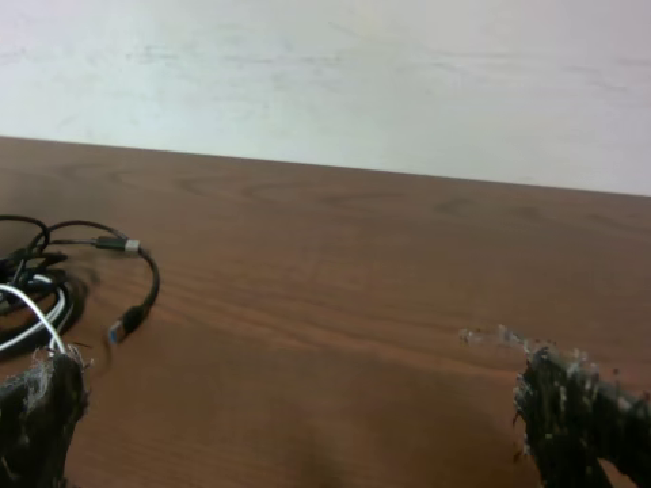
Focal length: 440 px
Operator: Distance of the surface at 341,365 from the lens?
a: 6.2 inches
b: 12.5 inches
c: 25.2 inches
d: 50.8 inches
Robot: b
Operator: depth check: the white wall at pixel 406,68 beyond the surface at 483,343?
a: Yes
b: No
Robot: a
Operator: Estimate the camera's range to the surface at 231,201.
a: 20.9 inches
b: 9.6 inches
c: 14.2 inches
d: 6.5 inches
Robot: a
Operator: Is it the surface at 347,209 or the surface at 455,338 that's farther from the camera?
a: the surface at 347,209
b: the surface at 455,338
Robot: a
Operator: Is it the case that the surface at 103,48 is closer to the camera than the surface at 608,376?
a: No
b: Yes
Robot: a
Operator: Distance from the surface at 341,365 to the surface at 347,209?
a: 9.3 inches
b: 20.3 inches
c: 4.3 inches
Robot: a
Operator: I'd like to know the distance between the surface at 103,48 and the white wall at pixel 406,68.
a: 16.9 inches
b: 25.8 inches
Robot: a
Operator: What's the 3D distance the surface at 231,201 to the surface at 483,343?
a: 8.1 inches
b: 5.1 inches
c: 12.9 inches
Robot: c
